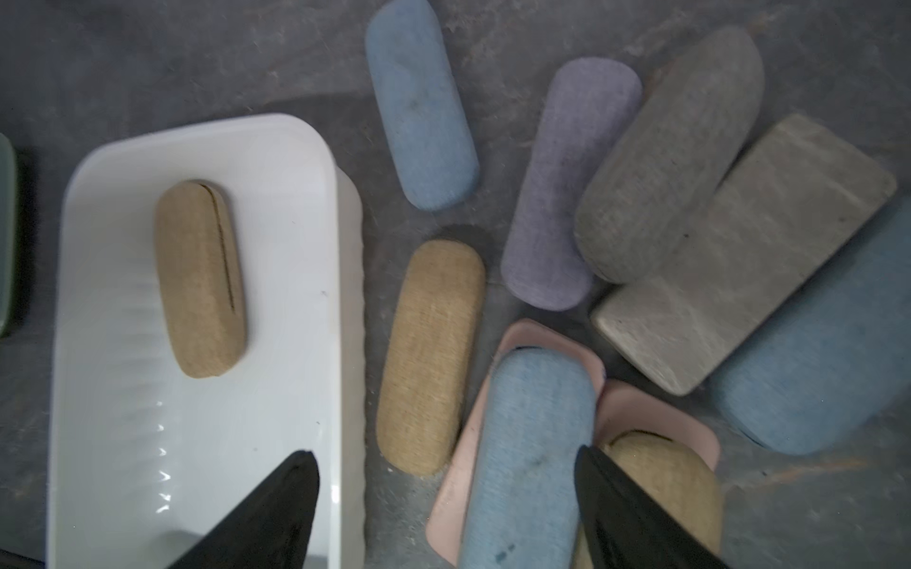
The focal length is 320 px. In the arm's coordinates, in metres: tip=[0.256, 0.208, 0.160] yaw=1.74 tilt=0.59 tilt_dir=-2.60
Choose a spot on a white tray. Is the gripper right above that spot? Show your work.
White tray: pixel (166, 443)
Going straight down, the gripper lands at: (487, 389)
Offset right in the image ≈ -0.314 m
Offset up in the image ≈ -0.077 m
Image right, in the arm's axes = (cos(yaw), sin(yaw)) = (cos(1.74), sin(1.74)) = (-0.168, 0.986)
Image up, in the arm's axes = (-sin(yaw), cos(yaw)) = (-0.986, -0.168)
Move = offset right × image right + offset up × image up = -0.314 × (-0.168, 0.986) + (-0.077) × (-0.986, -0.168) = (0.129, -0.297) m
New position = tip + move = (0.256, 0.208) + (0.129, -0.297) = (0.385, -0.089) m
Length of the move = √(0.129² + (-0.297)²) = 0.324 m
Lined up (within 0.02 m)? 0.324 ≥ 0.02, so no
